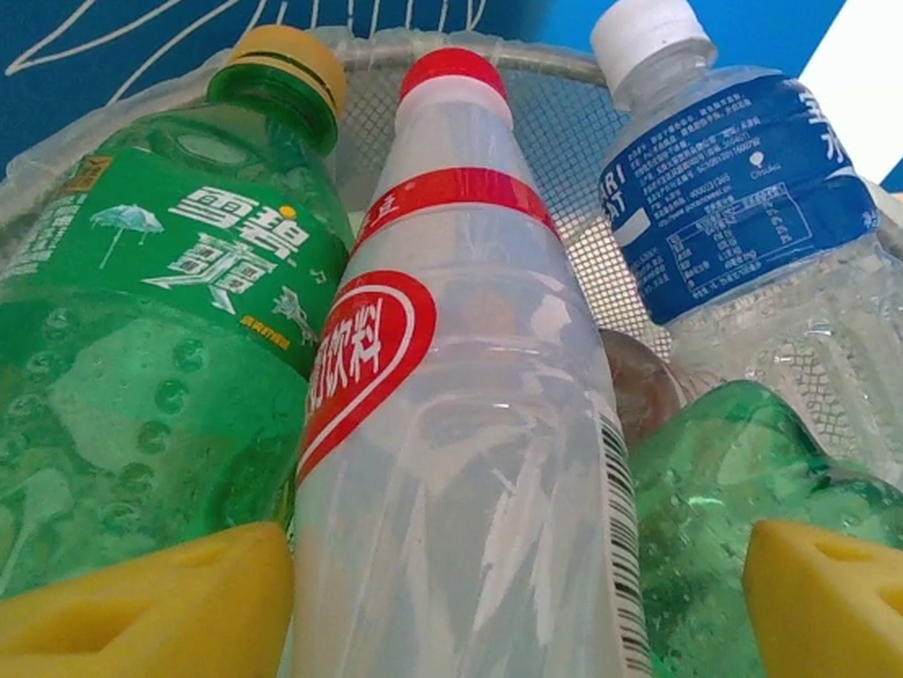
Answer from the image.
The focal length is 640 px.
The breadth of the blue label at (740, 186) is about 5.9 centimeters.
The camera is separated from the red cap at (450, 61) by 13.9 centimeters.
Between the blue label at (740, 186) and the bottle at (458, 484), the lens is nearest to the bottle.
